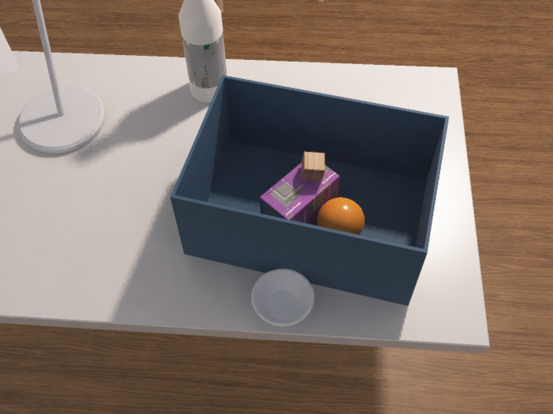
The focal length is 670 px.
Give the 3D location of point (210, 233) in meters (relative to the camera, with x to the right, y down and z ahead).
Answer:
(-0.104, 0.042, 1.044)

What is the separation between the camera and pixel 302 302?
1.065m

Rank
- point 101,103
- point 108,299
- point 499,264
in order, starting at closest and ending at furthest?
point 108,299 → point 101,103 → point 499,264

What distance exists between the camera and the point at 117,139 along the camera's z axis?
126.8cm

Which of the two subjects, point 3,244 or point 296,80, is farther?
point 296,80

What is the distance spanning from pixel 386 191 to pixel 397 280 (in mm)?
227

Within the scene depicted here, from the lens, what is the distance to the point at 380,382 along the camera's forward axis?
167.7 centimetres

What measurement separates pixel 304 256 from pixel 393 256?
0.142m

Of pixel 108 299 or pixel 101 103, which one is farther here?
pixel 101 103

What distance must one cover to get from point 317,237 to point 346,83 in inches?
19.00

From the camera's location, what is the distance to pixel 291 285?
3.539 feet

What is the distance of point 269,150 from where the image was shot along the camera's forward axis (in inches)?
49.02

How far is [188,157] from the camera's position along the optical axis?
1026 mm

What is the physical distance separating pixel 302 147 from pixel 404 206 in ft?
0.699

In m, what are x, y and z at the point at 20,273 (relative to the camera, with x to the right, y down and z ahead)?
(-0.428, 0.112, 1.107)

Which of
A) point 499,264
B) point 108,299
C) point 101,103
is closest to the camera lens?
point 108,299

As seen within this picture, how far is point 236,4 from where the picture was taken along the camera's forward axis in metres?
2.486

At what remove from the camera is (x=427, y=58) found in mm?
2316

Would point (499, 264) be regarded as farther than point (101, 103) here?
Yes

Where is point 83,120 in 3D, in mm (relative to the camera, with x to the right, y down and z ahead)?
(-370, -167, 1272)

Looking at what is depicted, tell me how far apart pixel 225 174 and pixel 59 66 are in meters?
0.457

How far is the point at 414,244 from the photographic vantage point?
112.9 cm

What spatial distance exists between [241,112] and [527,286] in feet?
3.468
